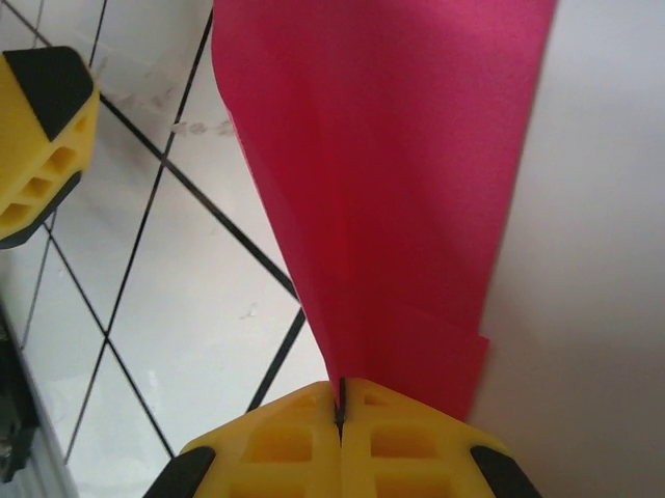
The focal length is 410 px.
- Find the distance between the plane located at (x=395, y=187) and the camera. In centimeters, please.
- 10.1 cm.
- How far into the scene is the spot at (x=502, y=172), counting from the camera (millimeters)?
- 88 mm.
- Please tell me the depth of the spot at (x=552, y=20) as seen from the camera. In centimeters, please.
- 8.3 cm.
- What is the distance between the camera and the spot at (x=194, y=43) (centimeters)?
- 16.2 cm.
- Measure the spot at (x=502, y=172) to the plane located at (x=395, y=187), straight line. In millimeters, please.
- 25 mm.
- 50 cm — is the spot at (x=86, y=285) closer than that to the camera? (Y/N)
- Y.
